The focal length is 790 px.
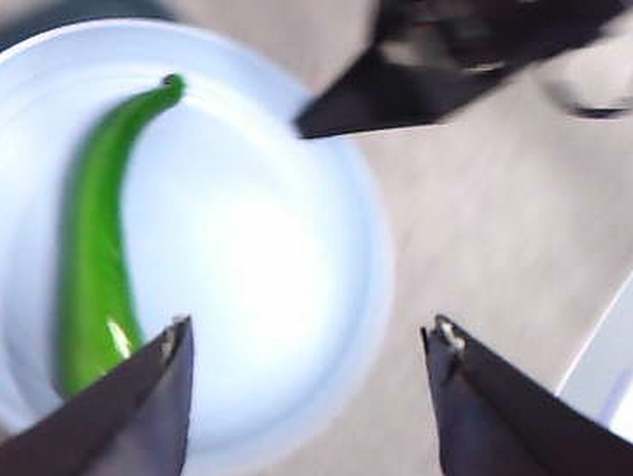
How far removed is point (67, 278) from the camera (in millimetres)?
356

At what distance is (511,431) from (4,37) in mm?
462

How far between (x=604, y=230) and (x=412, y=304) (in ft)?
0.577

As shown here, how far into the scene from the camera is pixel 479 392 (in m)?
0.103

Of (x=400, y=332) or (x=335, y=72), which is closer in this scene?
(x=400, y=332)

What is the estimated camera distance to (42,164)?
0.382 m

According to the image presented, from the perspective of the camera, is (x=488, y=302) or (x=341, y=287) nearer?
(x=341, y=287)

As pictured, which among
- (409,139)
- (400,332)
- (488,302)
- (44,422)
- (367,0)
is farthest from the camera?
(367,0)

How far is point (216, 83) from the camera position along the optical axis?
0.453 metres

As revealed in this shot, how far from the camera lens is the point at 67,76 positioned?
15.74 inches

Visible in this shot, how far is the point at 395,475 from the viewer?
43.3cm

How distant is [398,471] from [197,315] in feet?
0.448

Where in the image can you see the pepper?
(99,245)

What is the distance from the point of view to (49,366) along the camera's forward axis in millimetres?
355

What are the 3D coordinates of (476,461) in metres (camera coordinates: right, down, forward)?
(0.019, 0.026, 0.096)

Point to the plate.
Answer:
[249, 271]

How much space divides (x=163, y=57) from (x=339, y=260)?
151mm

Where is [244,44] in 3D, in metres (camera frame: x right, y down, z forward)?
(-0.050, -0.134, 0.546)

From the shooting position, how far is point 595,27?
1.014 feet
